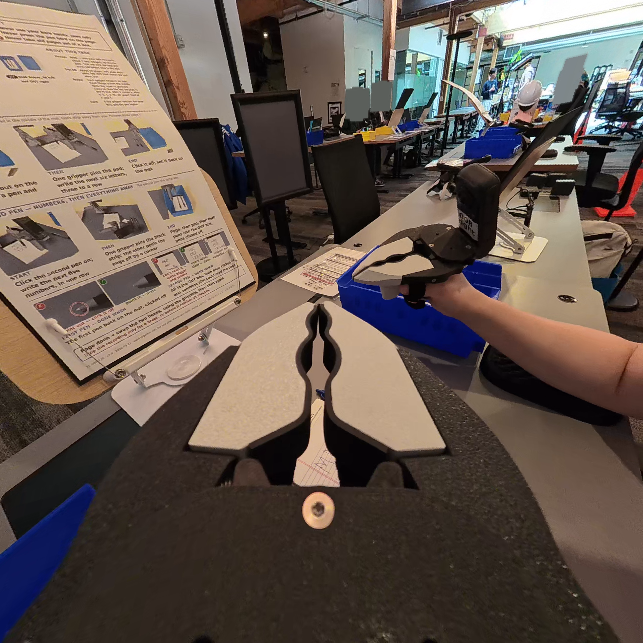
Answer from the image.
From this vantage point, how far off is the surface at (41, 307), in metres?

It's 0.302 metres away.

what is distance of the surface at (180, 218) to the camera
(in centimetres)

40.7 centimetres.

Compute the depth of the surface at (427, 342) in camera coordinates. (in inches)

20.7 inches.

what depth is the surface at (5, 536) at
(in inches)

Close to 13.0 inches.

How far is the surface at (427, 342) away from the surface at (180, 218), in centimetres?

Estimated: 47.7 centimetres.

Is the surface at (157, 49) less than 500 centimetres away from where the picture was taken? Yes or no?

Yes

